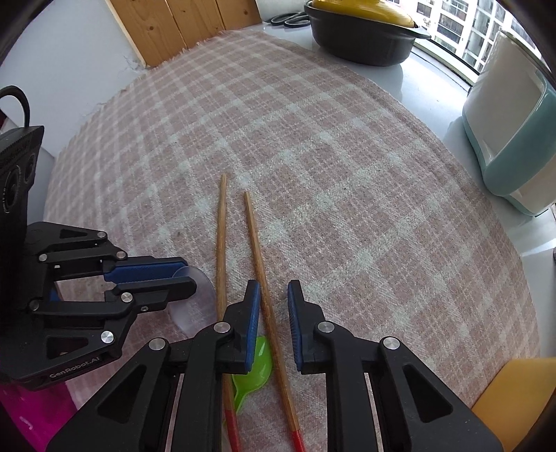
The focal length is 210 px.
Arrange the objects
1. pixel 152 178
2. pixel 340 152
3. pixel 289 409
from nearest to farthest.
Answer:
pixel 289 409
pixel 340 152
pixel 152 178

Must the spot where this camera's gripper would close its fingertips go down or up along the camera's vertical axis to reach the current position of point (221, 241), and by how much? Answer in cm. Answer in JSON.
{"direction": "up", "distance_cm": 3.0}

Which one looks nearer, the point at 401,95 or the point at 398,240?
the point at 398,240

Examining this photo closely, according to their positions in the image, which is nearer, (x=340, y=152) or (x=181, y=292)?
(x=181, y=292)

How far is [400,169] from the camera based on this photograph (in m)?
0.147

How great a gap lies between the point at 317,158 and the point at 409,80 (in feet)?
0.679

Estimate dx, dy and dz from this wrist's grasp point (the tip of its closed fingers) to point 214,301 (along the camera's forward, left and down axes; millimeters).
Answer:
(6, 41, 11)

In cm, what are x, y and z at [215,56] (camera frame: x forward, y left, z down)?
(25.1, 9.4, -28.3)

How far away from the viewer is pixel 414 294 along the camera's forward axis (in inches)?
4.63

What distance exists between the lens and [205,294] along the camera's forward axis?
13.8cm

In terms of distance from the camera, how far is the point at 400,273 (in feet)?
0.406

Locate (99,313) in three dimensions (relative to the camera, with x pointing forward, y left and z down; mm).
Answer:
(76, 89, 42)

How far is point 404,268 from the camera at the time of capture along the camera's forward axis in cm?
12.4

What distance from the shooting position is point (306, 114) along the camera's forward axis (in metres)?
0.177

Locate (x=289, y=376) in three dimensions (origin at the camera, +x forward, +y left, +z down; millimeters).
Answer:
(113, -10, 92)

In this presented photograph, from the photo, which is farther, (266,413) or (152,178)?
(152,178)

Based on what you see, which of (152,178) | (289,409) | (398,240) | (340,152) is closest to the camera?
(289,409)

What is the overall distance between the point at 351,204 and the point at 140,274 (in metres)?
0.151

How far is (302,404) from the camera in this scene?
10.5cm

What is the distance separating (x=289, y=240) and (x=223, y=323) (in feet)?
0.253

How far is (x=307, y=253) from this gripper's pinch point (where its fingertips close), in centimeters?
3.1

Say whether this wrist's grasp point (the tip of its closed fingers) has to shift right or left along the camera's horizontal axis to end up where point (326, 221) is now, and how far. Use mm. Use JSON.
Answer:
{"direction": "right", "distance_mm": 34}

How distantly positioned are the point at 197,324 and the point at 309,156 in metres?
0.151

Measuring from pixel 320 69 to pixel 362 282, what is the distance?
242 millimetres

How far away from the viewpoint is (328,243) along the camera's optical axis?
5.42 inches

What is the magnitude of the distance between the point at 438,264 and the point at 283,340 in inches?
4.78

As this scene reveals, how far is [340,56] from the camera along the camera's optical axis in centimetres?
20.9
